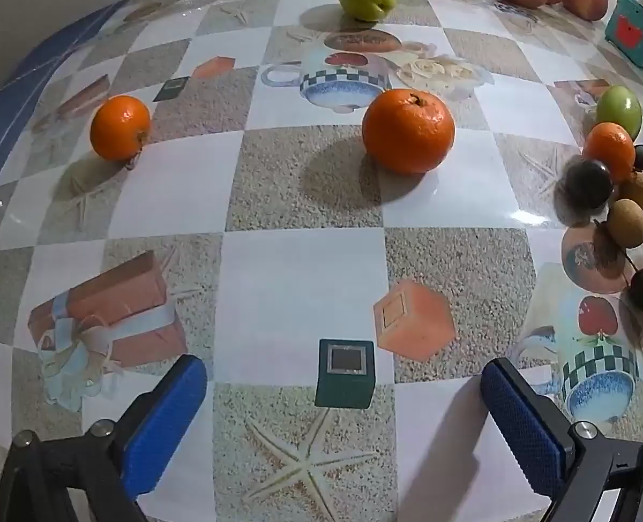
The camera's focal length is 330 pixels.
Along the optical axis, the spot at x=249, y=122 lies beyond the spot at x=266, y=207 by 0.023 m.
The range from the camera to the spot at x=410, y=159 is 0.125 m.
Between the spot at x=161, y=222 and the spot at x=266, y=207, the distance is 0.052 m.
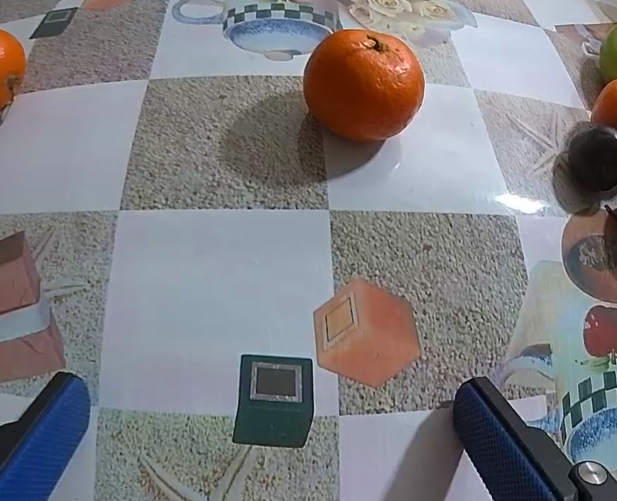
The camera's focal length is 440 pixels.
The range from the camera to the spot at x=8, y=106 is 0.147 m.
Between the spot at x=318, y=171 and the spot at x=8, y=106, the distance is 0.136 m.
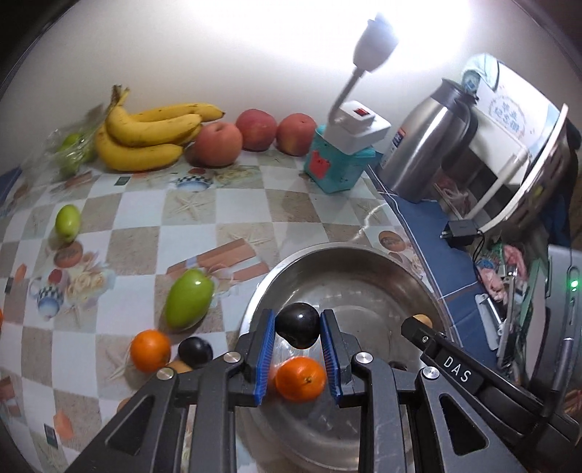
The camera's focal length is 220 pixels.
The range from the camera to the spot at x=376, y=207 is 0.357 m.
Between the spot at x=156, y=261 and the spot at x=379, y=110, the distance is 0.541 m.
